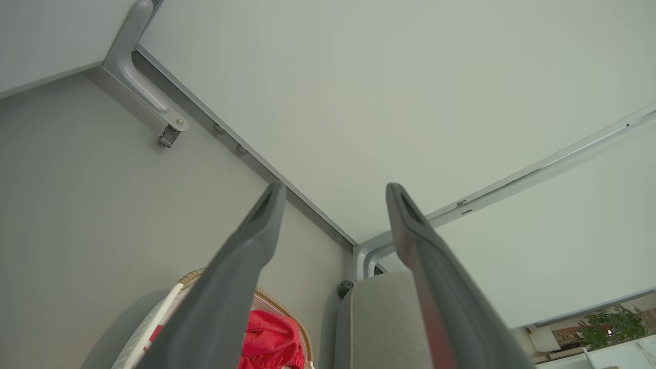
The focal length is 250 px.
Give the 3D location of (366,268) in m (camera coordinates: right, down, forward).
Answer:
(0.145, 0.362, 0.966)

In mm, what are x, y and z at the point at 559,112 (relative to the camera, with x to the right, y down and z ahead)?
(596, -161, 626)

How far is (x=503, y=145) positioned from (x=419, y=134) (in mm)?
240

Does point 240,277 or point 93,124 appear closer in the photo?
point 240,277

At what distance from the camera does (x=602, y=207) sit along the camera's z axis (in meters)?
0.792

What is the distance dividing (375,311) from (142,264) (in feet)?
1.755

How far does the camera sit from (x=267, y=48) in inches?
23.25

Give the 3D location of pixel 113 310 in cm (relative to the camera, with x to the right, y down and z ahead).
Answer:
(-35.4, 22.2, 38.9)

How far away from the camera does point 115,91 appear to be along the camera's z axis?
0.575 m

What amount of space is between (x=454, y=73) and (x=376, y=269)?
0.778 meters

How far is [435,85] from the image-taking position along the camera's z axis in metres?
0.613

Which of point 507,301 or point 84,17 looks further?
point 507,301

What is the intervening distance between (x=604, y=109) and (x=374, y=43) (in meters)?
0.621

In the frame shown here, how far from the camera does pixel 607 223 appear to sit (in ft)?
2.721

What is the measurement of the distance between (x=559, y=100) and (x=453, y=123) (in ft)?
0.843

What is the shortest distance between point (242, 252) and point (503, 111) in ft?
2.508

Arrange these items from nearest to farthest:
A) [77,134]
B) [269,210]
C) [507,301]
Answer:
[269,210] → [77,134] → [507,301]

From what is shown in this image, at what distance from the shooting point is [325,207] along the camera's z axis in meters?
0.876

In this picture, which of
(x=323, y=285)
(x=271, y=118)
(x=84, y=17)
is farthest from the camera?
(x=323, y=285)

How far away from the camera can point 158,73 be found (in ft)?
2.184

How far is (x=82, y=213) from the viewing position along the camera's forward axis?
41.9cm

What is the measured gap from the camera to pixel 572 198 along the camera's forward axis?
2.564 feet
